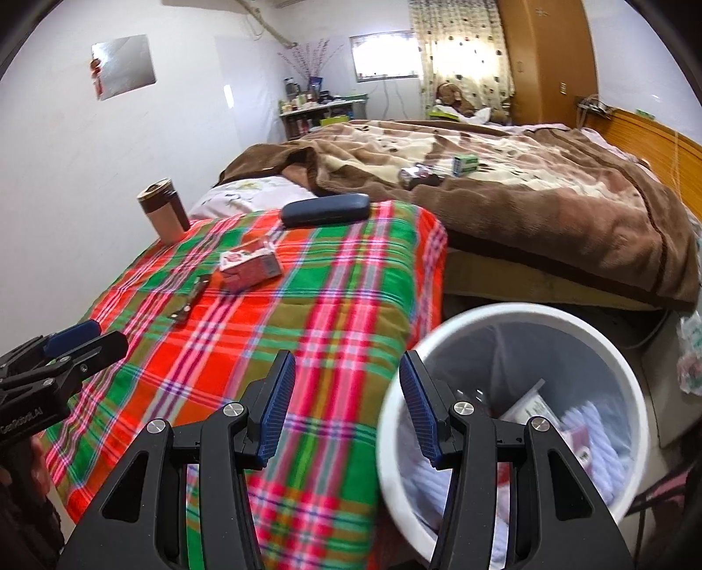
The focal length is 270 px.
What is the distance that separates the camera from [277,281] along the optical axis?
315 mm

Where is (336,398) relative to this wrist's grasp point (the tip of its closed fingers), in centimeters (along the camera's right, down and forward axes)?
(-0.7, 4.3, 6.0)

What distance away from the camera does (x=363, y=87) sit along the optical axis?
2.086 metres

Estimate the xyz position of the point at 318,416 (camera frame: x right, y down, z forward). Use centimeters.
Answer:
(-1.9, 9.1, 18.1)

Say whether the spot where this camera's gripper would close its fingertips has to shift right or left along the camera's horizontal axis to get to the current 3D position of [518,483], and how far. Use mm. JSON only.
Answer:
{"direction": "right", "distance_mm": 52}

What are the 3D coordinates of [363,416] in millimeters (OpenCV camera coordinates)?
(13, 87, 174)

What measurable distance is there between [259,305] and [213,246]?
0.719ft

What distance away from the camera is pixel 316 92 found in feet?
6.965

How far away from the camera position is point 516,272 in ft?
1.714

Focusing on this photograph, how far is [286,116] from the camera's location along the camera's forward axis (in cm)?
211.2

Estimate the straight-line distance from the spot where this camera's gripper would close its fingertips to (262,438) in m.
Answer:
0.065

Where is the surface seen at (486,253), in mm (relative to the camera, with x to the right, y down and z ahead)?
(310, -83, 527)

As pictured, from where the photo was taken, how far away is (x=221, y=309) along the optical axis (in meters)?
0.294

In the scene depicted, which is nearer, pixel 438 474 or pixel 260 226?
pixel 438 474

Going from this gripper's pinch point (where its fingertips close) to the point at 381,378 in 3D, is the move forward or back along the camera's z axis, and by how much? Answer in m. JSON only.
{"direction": "forward", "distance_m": 0.069}

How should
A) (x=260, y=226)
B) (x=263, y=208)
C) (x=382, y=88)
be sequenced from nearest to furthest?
(x=260, y=226), (x=263, y=208), (x=382, y=88)

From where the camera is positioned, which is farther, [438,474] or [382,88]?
[382,88]

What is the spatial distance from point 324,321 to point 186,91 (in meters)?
1.802

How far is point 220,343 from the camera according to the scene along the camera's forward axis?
0.252 metres

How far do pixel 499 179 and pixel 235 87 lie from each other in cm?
195.8

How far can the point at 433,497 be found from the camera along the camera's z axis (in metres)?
0.150

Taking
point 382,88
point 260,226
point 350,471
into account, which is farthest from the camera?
point 382,88

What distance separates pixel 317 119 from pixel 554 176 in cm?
219.8

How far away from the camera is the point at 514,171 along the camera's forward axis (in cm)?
69.5

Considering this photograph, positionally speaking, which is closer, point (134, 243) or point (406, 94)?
point (134, 243)

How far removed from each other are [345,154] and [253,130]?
1.402 meters

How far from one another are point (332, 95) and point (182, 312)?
8.994 feet
